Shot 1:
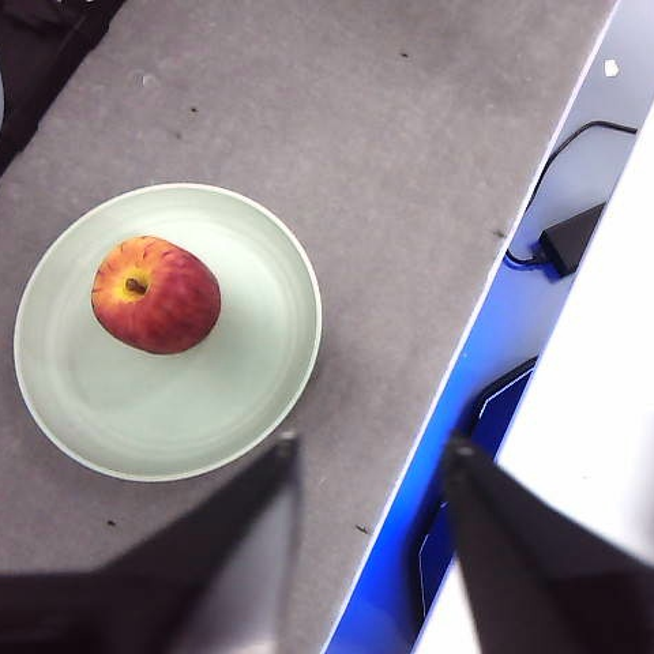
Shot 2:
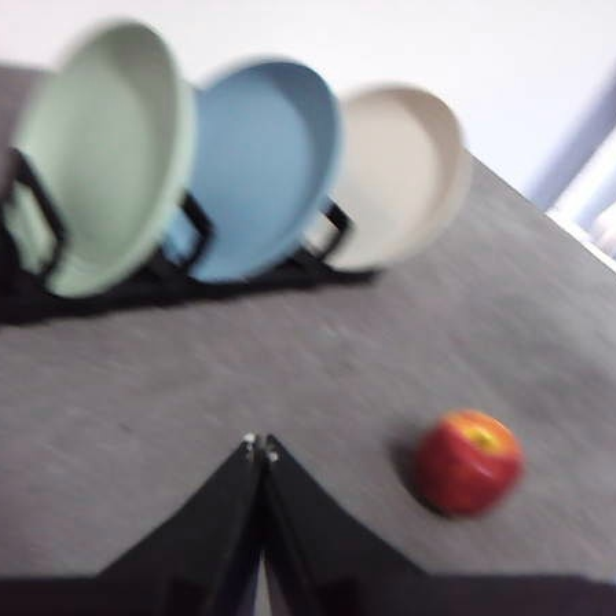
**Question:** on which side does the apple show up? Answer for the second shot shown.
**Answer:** Right

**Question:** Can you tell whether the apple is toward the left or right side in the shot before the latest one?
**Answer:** Left

